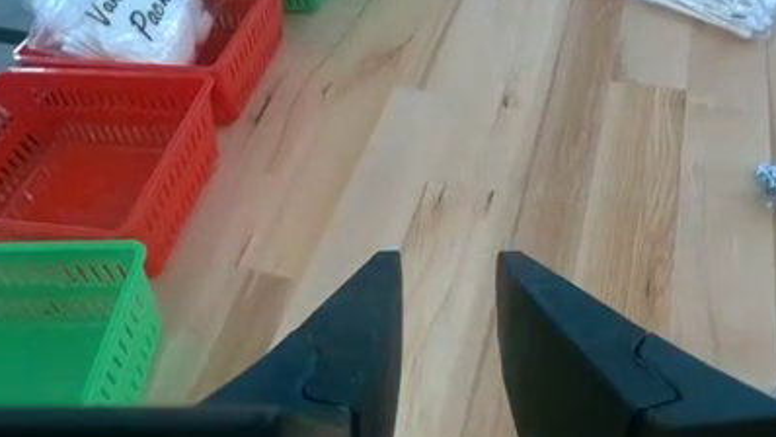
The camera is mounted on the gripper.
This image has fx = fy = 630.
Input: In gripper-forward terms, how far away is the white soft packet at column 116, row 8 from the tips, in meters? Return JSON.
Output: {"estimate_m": 0.312}
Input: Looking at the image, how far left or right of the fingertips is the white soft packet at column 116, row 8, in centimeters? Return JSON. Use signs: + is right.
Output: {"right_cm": -19.2}
